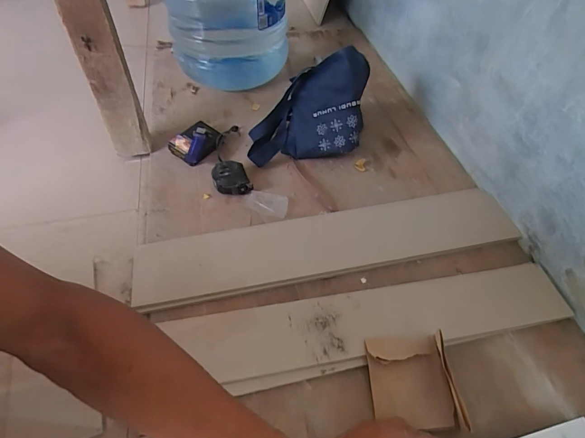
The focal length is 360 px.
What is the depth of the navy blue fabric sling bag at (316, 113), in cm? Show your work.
Opposite edges: (247, 152), (368, 79)
Real size ≈ 25.7 cm
Apparent size = √((368 − 247)² + (152 − 79)²) = 141 px
Depth = focal length × real size ÷ apparent size = 360 × 25.7 ÷ 141 = 65.6 cm
